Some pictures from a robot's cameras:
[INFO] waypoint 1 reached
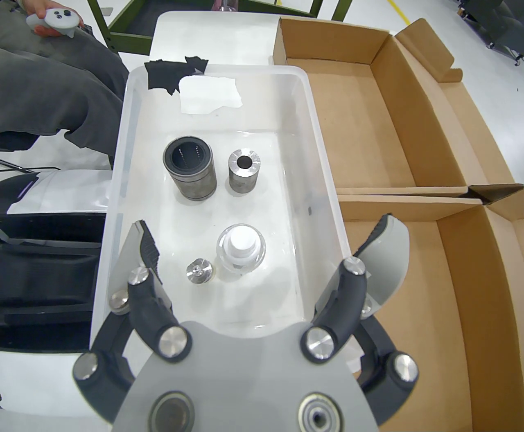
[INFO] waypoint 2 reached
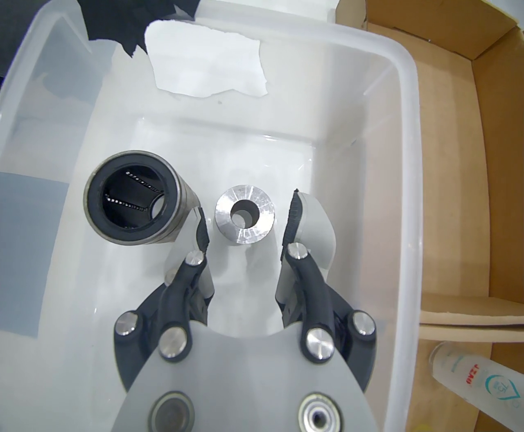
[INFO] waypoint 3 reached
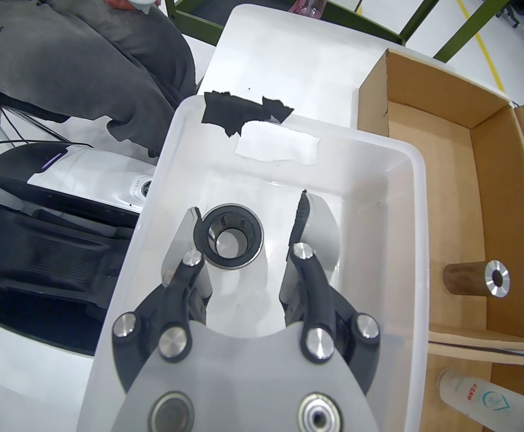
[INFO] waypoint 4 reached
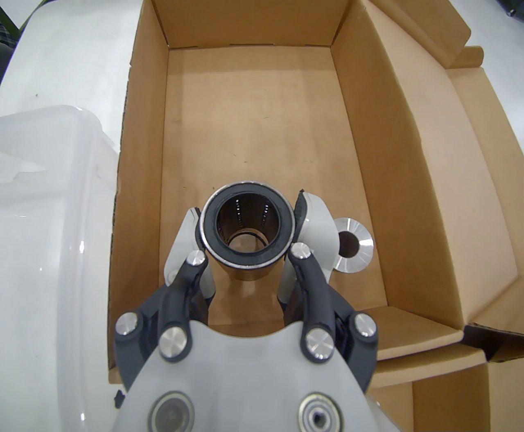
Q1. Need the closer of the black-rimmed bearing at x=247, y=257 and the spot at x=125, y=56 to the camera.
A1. The black-rimmed bearing at x=247, y=257.

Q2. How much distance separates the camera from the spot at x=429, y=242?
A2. Approx. 0.132 m.

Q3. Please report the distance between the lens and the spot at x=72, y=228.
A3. Approx. 0.180 m.

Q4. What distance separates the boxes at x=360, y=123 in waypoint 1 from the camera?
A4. Approx. 0.333 m.

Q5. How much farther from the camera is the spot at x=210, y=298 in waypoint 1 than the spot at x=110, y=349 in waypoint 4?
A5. 0.132 m.

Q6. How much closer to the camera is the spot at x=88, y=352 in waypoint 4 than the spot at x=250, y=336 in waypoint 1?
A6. 0.067 m.

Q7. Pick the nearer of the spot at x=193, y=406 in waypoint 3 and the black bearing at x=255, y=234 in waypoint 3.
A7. The spot at x=193, y=406 in waypoint 3.

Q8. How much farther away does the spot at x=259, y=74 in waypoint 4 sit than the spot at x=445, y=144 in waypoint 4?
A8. Approx. 0.069 m.

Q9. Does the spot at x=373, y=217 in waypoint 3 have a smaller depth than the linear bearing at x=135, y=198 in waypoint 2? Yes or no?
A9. No.

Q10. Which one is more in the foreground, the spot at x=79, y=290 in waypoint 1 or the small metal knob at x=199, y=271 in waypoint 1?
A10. The small metal knob at x=199, y=271 in waypoint 1.

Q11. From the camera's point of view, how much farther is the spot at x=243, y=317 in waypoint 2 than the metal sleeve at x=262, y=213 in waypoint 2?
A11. Approx. 0.041 m.

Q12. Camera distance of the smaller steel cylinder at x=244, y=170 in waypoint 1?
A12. Approx. 0.230 m.

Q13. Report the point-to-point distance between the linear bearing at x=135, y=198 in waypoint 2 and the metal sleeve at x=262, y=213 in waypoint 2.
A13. Approx. 0.091 m.

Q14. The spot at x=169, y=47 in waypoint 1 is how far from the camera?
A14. Approx. 0.359 m.

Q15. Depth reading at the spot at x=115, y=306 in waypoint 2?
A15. Approx. 0.158 m.

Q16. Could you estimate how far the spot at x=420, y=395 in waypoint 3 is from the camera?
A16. Approx. 0.105 m.

